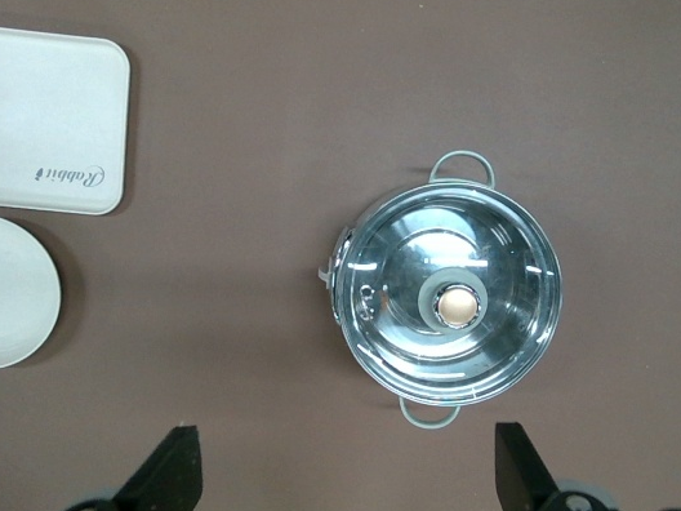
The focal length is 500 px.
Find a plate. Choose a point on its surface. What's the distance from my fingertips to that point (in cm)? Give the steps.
Where the fingertips would meet: at (348, 433), depth ~ 16.4 cm
Plate: at (12, 280), depth ~ 64.1 cm
Ahead = object depth - fingertip depth = 64.1 - 16.4 = 47.7 cm
Right of the fingertips ~ -46.8 cm
Down from the fingertips ~ -2.2 cm
Straight-line distance = sqrt(ahead**2 + right**2 + down**2) = sqrt(47.7**2 + (-46.8)**2 + (-2.2)**2) = 66.9 cm
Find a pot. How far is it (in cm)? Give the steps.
Pixel: (443, 280)
Edge pixels: (383, 199), (512, 385)
Span in the image = sqrt((512 - 383)**2 + (385 - 199)**2) = 226 px
Real span ~ 24.9 cm
Distance from the camera = focal length * real span / span in the image = 500 * 24.9 / 226 = 55.1 cm
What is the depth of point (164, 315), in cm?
65.8
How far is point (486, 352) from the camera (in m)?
0.598
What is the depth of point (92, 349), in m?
0.659
